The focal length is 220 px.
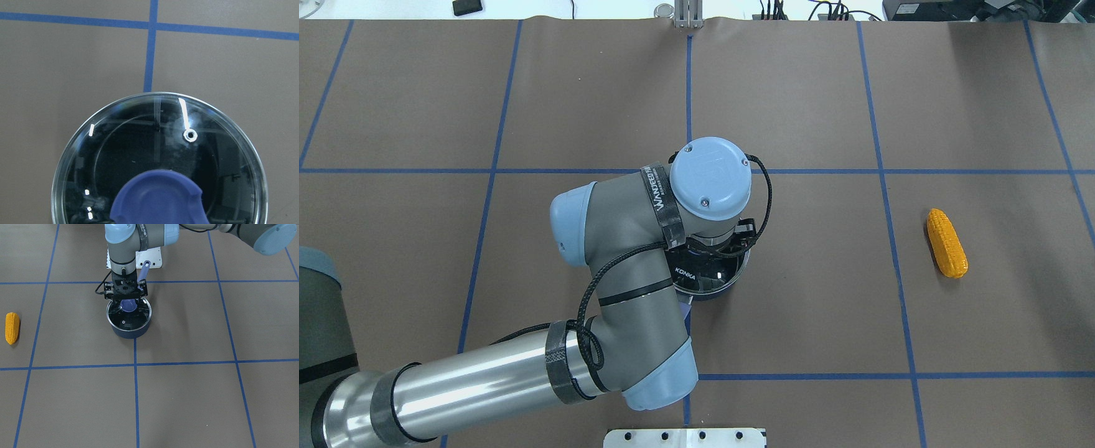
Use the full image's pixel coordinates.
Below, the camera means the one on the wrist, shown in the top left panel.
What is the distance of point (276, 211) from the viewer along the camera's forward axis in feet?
0.869

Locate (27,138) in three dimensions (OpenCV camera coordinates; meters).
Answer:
(-0.154, 0.032, 0.273)

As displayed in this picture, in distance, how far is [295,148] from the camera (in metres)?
0.269

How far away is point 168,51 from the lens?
27.7 cm

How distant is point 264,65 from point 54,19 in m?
0.276

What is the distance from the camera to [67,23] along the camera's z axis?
0.921 feet

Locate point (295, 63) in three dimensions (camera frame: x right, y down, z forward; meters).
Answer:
(0.185, -0.063, 0.274)

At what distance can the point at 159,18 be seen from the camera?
0.279 metres

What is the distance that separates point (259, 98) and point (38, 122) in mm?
281

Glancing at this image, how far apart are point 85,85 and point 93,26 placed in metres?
0.078

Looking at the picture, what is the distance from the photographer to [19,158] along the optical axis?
271 mm

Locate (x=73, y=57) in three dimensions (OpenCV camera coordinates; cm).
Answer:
(-9.7, -7.2, 27.8)

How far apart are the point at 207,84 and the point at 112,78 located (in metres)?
0.121

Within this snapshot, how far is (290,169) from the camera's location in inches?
10.54

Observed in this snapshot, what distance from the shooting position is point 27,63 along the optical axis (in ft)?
0.912

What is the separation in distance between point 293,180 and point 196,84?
16.9cm

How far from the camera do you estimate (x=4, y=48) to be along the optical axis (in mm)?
279

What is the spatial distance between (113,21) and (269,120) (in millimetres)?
234
